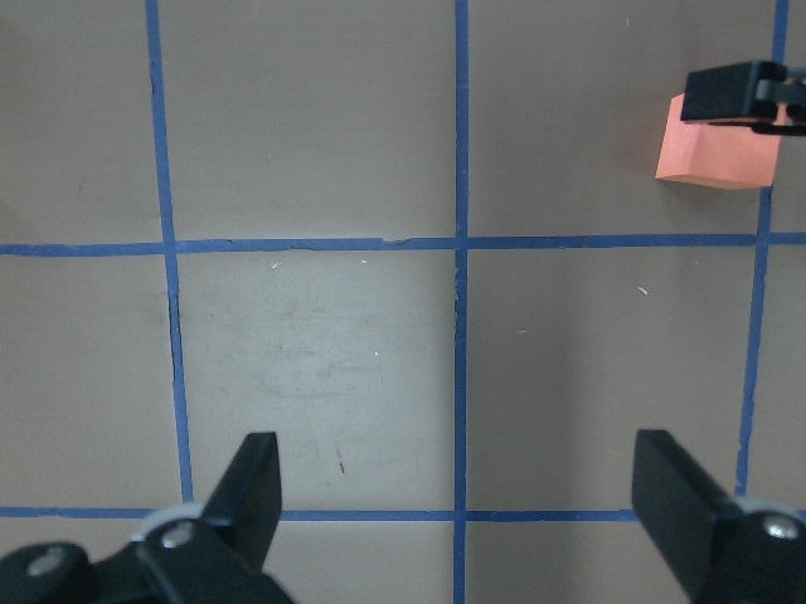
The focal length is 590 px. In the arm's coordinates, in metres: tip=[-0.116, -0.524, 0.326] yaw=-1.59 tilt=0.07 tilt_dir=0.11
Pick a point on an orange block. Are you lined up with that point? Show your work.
Orange block: pixel (709, 156)
Going straight down, the gripper lands at: (440, 293)
Gap right in the image: about 0.186 m
Gap up in the image: about 0.100 m
Image right, in the arm's axes = (cos(yaw), sin(yaw)) = (cos(-1.59), sin(-1.59)) = (-0.019, -1.000)
Image up, in the arm's axes = (-sin(yaw), cos(yaw)) = (1.000, -0.019)
Move = gap right * image right + gap up * image up = 0.186 * (-0.019, -1.000) + 0.100 * (1.000, -0.019) = (0.096, -0.188) m
Target = tip + move = (-0.116, -0.524) + (0.096, -0.188) = (-0.020, -0.712) m
Distance to move = sqrt(0.096^2 + (-0.188)^2) = 0.211 m
Lined up (within 0.02 m)? 0.211 >= 0.02, so no
